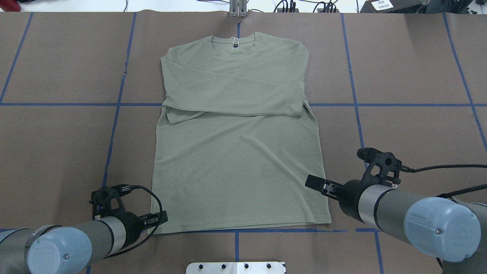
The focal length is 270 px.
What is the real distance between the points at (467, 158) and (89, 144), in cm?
120.0
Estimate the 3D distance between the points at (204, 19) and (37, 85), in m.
0.633
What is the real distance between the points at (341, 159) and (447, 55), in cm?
59.7
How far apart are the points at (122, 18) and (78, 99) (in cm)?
36.5
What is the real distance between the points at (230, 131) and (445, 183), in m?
0.682
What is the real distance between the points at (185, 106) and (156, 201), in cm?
30.8
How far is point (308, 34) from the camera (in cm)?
101.3
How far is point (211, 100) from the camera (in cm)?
88.0
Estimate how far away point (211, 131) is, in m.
0.858
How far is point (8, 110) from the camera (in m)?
0.883
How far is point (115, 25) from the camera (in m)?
1.018
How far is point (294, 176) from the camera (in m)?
0.805
